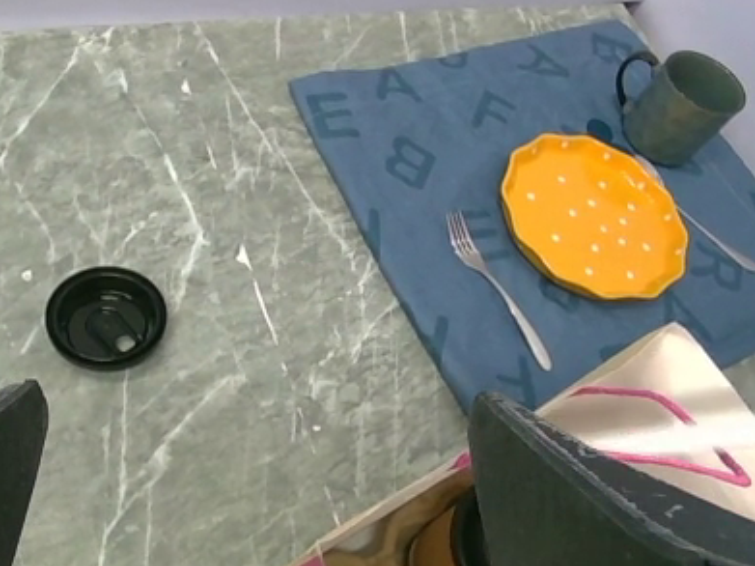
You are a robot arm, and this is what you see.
Planning a pinch grasp: is the black lid at x=105, y=319 narrower than the 20 centimetres finger gap? (Y/N)
Y

closer one? the fork at x=462, y=240 / the black lid at x=105, y=319
black lid

Tell me the distance between the camera and the pink handle at x=736, y=474. (Unit: cm) Leave out the unit.
34.3

How far apart are the black lid at x=105, y=319 and the pink handle at x=736, y=474 in real space, point to point? (Unit: cm) Leave out the unit.
42.9

